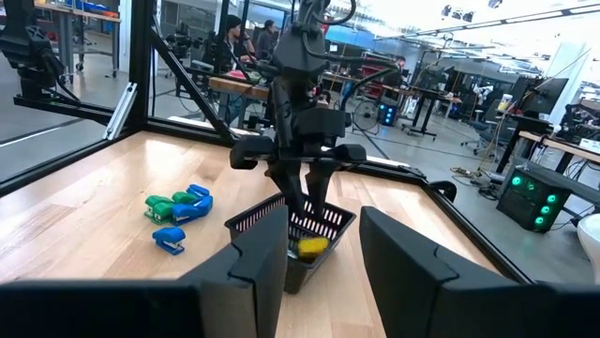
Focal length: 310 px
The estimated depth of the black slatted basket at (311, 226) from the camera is 17.2in.
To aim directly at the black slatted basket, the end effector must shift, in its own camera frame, down.
